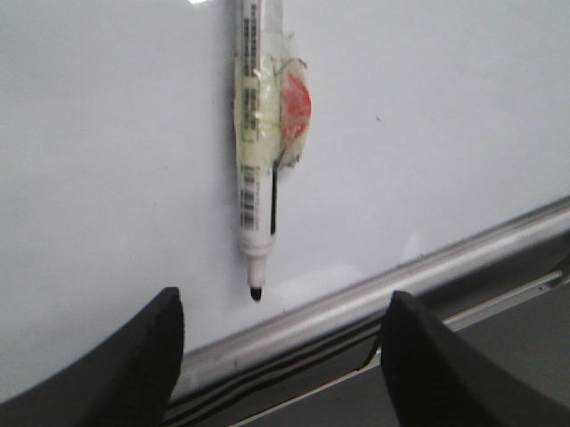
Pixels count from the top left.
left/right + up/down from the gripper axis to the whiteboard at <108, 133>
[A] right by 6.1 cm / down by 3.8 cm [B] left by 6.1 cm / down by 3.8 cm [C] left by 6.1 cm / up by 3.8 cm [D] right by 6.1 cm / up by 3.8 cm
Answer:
[C]
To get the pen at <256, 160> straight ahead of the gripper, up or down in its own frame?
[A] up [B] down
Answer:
[A]
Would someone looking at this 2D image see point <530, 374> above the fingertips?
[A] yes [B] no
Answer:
[B]
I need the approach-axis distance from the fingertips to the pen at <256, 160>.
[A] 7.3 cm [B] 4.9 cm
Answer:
[B]
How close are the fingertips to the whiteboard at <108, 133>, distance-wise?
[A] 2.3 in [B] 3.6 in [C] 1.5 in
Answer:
[B]
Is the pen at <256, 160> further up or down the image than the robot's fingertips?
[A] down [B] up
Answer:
[B]
